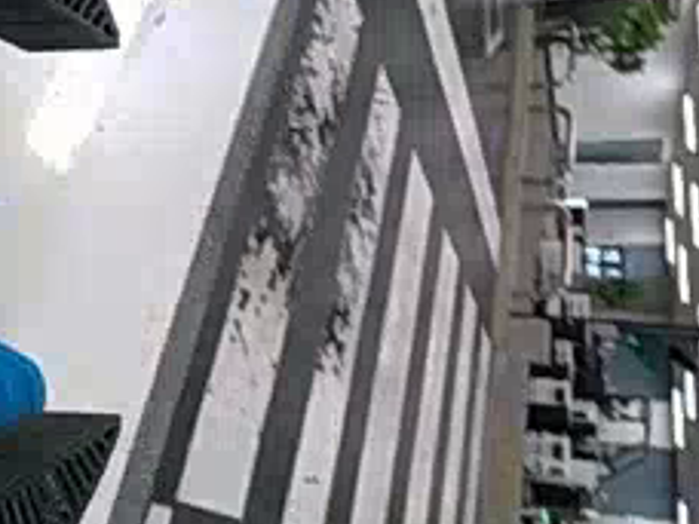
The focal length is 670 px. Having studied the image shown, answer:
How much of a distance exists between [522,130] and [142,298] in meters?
7.816

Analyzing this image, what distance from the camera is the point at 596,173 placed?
11647 mm

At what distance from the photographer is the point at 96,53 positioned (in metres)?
0.481

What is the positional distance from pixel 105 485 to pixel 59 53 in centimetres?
31.3

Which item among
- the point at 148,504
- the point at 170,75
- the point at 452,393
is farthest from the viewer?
the point at 452,393

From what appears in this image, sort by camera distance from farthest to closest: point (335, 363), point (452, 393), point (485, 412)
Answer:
point (485, 412), point (452, 393), point (335, 363)

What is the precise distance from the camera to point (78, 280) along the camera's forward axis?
47.2 cm

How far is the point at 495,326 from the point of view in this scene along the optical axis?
687.9 cm

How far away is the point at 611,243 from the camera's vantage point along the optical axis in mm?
11797

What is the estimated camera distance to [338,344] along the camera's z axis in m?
2.966

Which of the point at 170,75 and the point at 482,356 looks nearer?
the point at 170,75

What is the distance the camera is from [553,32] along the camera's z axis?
8821mm

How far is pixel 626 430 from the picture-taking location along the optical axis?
11.748 metres

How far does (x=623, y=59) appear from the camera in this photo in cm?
884.0

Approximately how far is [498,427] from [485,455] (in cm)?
51.0

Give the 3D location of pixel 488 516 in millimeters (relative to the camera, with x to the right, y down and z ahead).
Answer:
(1381, 2512, 6680)

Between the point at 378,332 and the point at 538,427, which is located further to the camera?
the point at 538,427

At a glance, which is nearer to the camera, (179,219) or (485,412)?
(179,219)

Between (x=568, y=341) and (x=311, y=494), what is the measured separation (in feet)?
24.160

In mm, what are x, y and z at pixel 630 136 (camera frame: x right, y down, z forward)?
(4664, -2095, 10871)

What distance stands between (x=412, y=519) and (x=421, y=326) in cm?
118.2

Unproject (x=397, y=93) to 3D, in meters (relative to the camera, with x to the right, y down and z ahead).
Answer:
(0.265, -0.940, 3.656)

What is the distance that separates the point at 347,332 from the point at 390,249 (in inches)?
29.38
